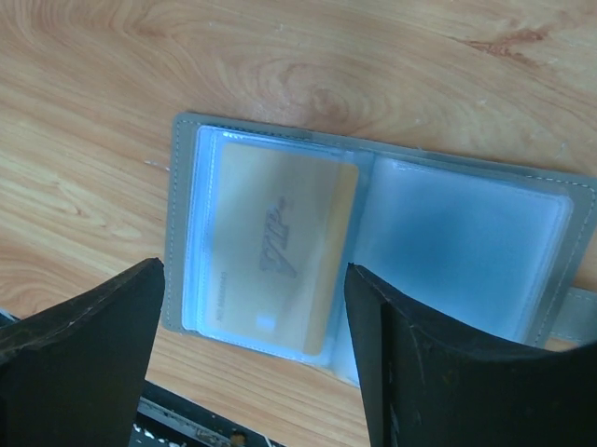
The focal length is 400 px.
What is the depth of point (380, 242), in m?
0.15
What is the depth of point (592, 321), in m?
0.15
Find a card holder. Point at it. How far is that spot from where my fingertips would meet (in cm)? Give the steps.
Where the fingertips would meet: at (252, 269), depth ≈ 14.9 cm
Card holder: at (456, 234), depth ≈ 13.5 cm
Ahead = object depth - fingertip depth = 13.5 - 14.9 = -1.4 cm
Right of the fingertips ≈ 7.0 cm
Down from the fingertips ≈ -1.4 cm
Total distance = √(ahead² + right² + down²) = √((-1.4)² + 7.0² + (-1.4)²) = 7.3 cm
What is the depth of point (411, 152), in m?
0.15
